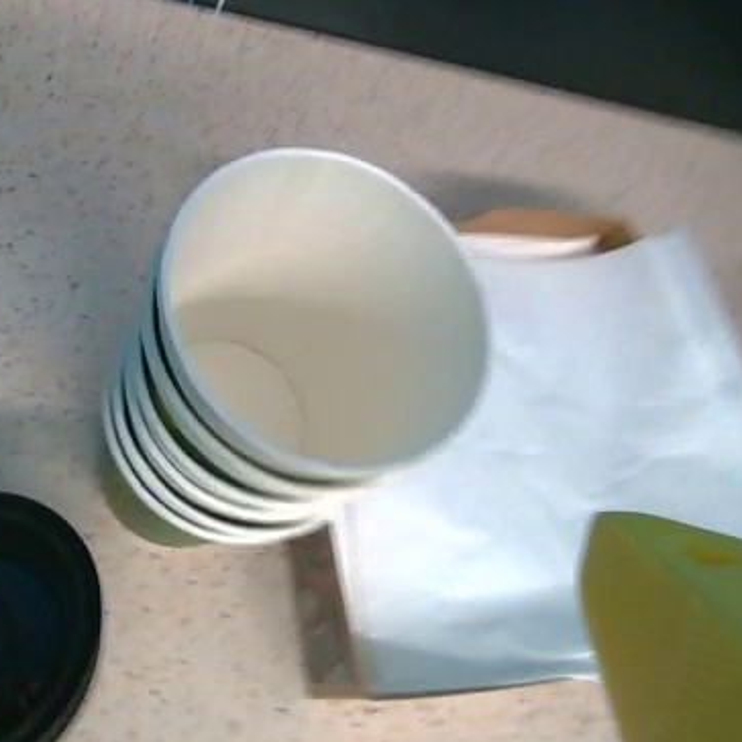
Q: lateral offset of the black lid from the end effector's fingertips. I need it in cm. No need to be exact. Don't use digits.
left: eight centimetres
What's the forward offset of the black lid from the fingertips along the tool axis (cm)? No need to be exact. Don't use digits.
ten centimetres
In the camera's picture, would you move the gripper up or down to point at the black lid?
down
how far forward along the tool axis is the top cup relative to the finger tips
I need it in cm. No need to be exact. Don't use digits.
fifteen centimetres
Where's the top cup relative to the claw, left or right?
right
